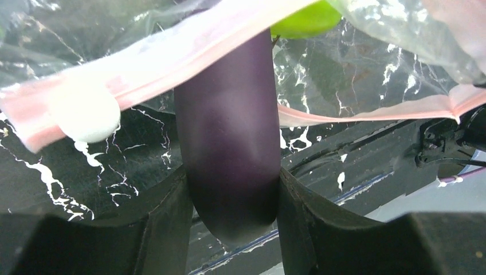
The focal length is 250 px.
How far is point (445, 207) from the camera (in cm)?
44.3
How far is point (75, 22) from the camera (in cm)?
15.6
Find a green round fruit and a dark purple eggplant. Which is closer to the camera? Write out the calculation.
Green round fruit: at (318, 17), depth ≈ 14.4 cm
Dark purple eggplant: at (227, 113), depth ≈ 10.2 cm
Compare the depths: 10.2 < 14.4
Closer to the camera: dark purple eggplant
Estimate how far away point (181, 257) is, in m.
0.10
